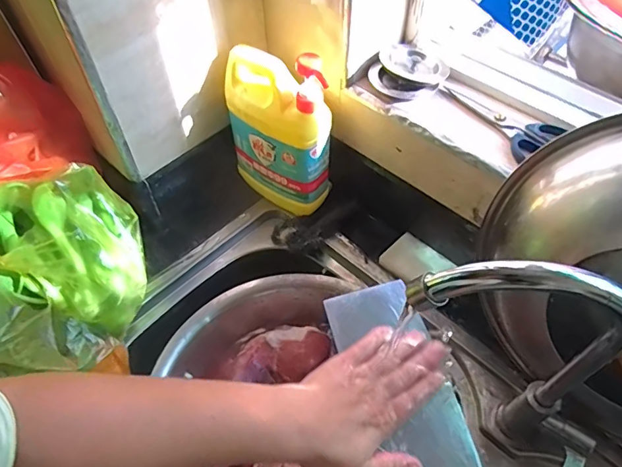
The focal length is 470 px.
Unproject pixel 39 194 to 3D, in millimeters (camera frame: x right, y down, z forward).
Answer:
(-303, -44, 523)

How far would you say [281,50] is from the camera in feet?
2.20

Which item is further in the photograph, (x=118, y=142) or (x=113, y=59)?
(x=118, y=142)

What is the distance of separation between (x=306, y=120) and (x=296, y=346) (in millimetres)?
302

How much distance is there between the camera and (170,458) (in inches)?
12.61

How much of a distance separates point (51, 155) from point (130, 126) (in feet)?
0.38

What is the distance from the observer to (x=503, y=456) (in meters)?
0.53

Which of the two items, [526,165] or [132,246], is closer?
[526,165]

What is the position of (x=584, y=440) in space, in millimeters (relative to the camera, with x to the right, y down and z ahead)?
(268, 202, 459)

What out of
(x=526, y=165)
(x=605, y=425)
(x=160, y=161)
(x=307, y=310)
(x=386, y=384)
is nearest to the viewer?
(x=386, y=384)

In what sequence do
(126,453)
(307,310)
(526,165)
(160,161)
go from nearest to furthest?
(126,453), (526,165), (160,161), (307,310)

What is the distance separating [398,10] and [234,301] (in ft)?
1.41

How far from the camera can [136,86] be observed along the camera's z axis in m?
0.55

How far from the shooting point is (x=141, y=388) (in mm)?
310

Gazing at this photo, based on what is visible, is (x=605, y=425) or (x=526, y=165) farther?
(x=605, y=425)

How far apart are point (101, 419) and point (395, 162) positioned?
1.482 ft

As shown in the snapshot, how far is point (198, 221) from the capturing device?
0.73m

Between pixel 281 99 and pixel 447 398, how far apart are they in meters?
0.38

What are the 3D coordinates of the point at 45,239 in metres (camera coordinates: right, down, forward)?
(-0.278, 0.006, 0.492)

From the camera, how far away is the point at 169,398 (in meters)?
0.32

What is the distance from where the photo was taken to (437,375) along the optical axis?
43.4 centimetres

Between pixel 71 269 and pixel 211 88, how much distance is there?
0.945ft

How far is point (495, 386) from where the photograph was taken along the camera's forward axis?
553mm
